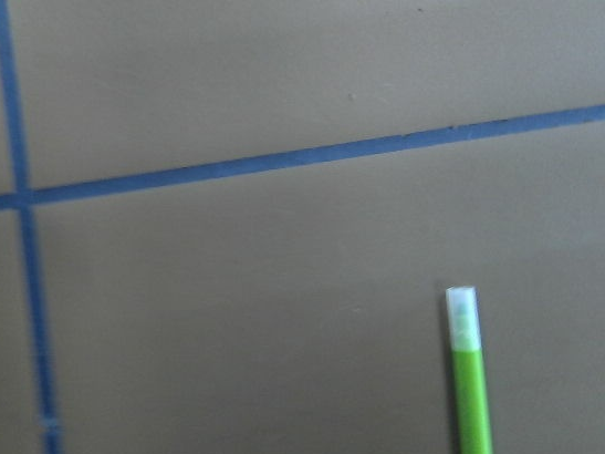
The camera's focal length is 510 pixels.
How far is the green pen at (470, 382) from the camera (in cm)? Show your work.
Physical span ≈ 1.7 cm
Edges: (456, 384), (485, 381)
Span in pixels = √((485 - 456)² + (384 - 381)²) = 29 px
Distance from the camera = focal length × physical span / span in pixels = 510 × 1.7 / 29 = 29.9 cm
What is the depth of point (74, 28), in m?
0.316
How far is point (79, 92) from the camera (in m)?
0.314
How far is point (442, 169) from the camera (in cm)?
31.9
